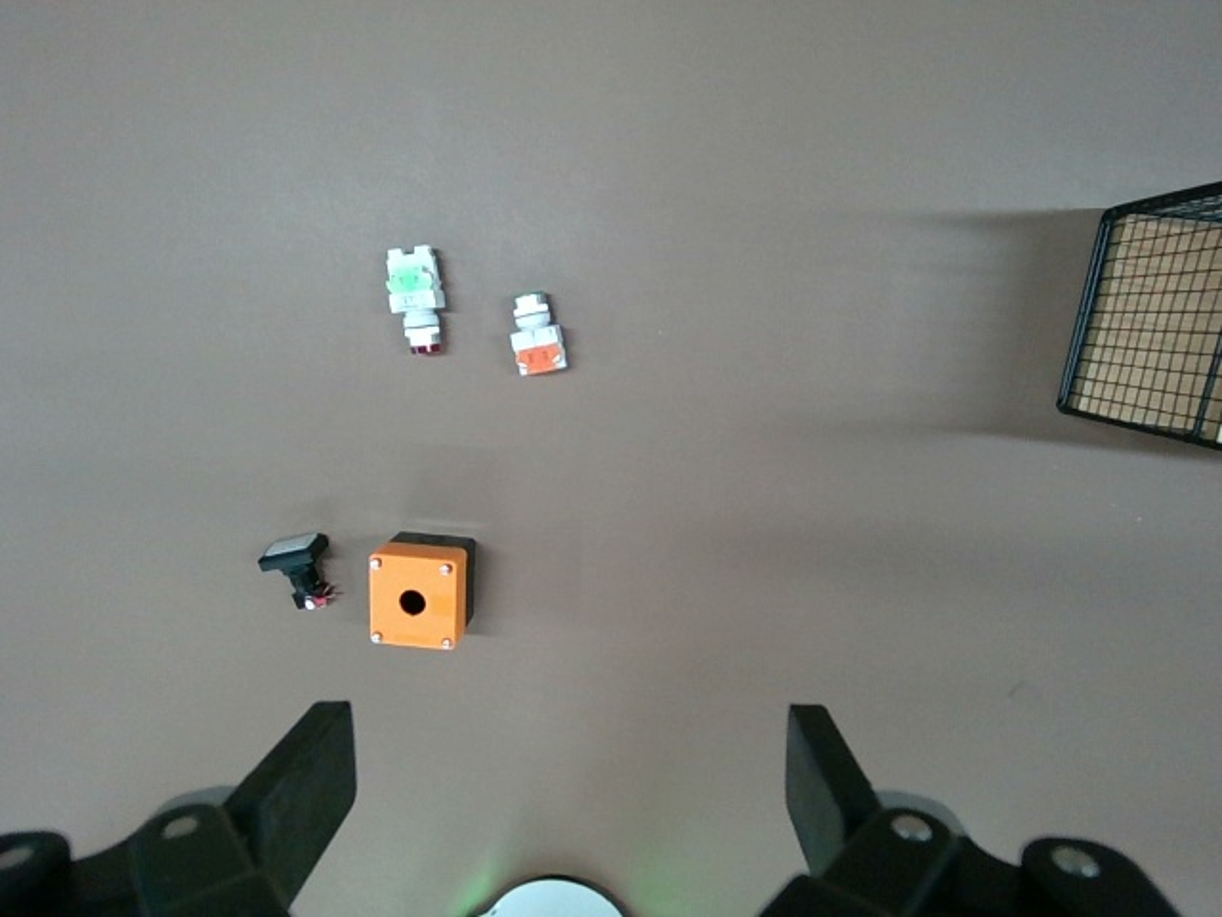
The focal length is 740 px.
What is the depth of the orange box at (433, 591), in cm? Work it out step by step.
Physical size ~ 8.2 cm
Edges: (372, 589), (473, 593)
Apparent size = sqrt((473 - 372)**2 + (593 - 589)**2) = 101 px
Depth = focal length * physical size / apparent size = 740 * 8.2 / 101 = 60.1 cm
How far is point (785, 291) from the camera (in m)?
0.590
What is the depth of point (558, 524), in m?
0.639
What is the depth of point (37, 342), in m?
0.633
